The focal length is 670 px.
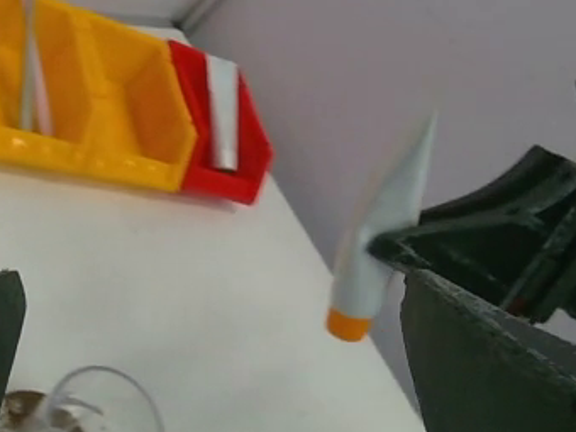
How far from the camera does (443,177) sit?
853 millimetres

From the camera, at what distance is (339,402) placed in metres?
0.764

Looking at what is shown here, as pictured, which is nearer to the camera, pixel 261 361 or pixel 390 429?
pixel 261 361

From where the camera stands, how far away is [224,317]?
700 mm

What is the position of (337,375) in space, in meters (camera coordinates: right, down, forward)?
(0.056, 0.185, 0.788)

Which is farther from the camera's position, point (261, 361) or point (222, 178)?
point (222, 178)

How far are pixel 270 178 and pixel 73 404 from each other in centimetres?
52.5

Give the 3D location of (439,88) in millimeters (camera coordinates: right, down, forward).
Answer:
(183, -156, 838)

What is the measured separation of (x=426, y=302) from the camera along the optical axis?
5.36 inches

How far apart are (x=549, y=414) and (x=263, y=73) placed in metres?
0.903

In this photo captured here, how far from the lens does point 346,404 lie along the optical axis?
77.5 centimetres

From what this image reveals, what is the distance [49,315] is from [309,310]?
1.158ft

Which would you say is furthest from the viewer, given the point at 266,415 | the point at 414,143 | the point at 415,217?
the point at 266,415

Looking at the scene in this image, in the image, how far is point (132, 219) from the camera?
0.676m

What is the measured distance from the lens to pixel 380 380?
848 mm

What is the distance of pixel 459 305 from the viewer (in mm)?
120

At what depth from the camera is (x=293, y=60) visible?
0.930 m

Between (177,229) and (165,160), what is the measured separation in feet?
0.253

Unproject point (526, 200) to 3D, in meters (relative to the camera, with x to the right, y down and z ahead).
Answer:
(0.132, -0.009, 0.390)

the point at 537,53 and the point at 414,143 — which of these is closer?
the point at 414,143

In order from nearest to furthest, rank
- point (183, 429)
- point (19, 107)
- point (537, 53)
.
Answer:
1. point (183, 429)
2. point (19, 107)
3. point (537, 53)

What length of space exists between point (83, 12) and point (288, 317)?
0.408 metres
